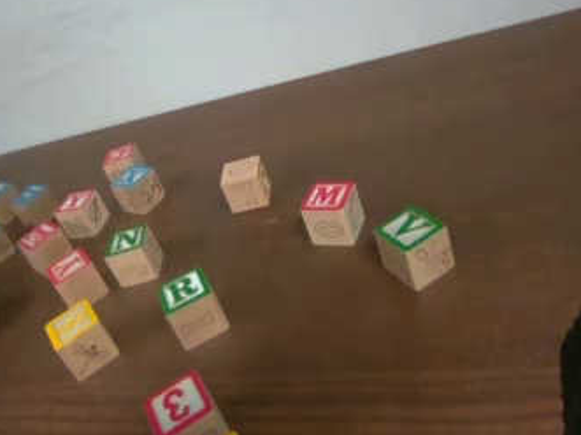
Input: How far must the end effector move forward until its tips are level with the block at [415, 248]?
Output: 18.7 cm
Input: How far does the hand need to go straight ahead to be even with the cube at [188, 300]?
Output: 19.6 cm
Input: Side offset from my fingertips to the block at [415, 248]?
Output: 9.3 cm to the right
Input: Is the cube at [188, 300] to the gripper's left or to its right?
Output: Left
